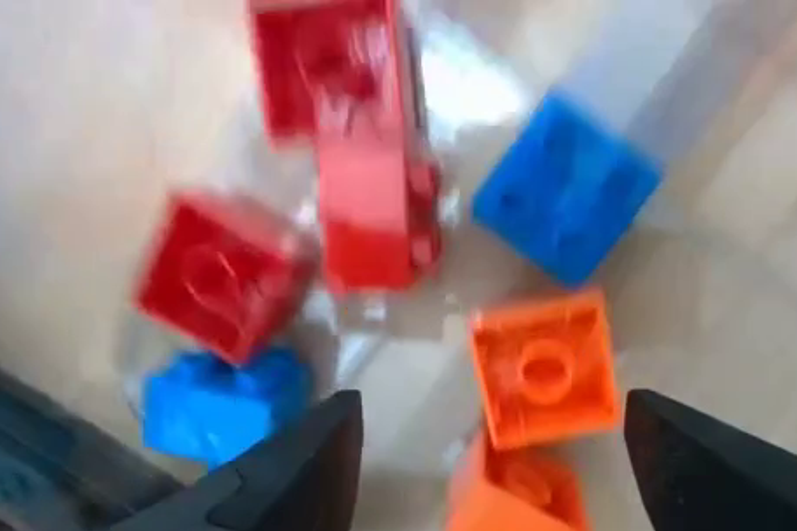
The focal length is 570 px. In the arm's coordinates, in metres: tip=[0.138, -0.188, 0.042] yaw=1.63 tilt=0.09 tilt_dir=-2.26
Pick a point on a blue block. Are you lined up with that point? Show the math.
Blue block: at (574, 182)
Going straight down, the gripper lands at: (486, 368)
Offset right in the picture ≈ 0.018 m
Offset up in the picture ≈ 0.043 m
Picture right, in the arm's axes = (cos(yaw), sin(yaw)) = (cos(1.63), sin(1.63)) = (-0.059, 0.998)
Picture up, in the arm's axes = (-sin(yaw), cos(yaw)) = (-0.998, -0.059)
Move = offset right · picture right + offset up · picture up = 0.018 · (-0.059, 0.998) + 0.043 · (-0.998, -0.059) = (-0.044, 0.015) m
Target = tip + move = (0.138, -0.188) + (-0.044, 0.015) = (0.094, -0.173) m
Distance to move = √((-0.044)² + 0.015²) = 0.046 m
Lined up (within 0.02 m)? 0.046 ≥ 0.02, so no
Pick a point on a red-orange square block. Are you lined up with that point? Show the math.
Red-orange square block: at (542, 350)
Going straight down, the gripper lands at: (486, 368)
Offset right in the picture ≈ 0.012 m
Offset up in the picture ≈ 0.005 m
Picture right, in the arm's axes = (cos(yaw), sin(yaw)) = (cos(1.63), sin(1.63)) = (-0.059, 0.998)
Picture up, in the arm's axes = (-sin(yaw), cos(yaw)) = (-0.998, -0.059)
Move = offset right · picture right + offset up · picture up = 0.012 · (-0.059, 0.998) + 0.005 · (-0.998, -0.059) = (-0.006, 0.012) m
Target = tip + move = (0.138, -0.188) + (-0.006, 0.012) = (0.132, -0.176) m
Distance to move = √((-0.006)² + 0.012²) = 0.013 m
Lined up (within 0.02 m)? 0.013 < 0.02, so yes
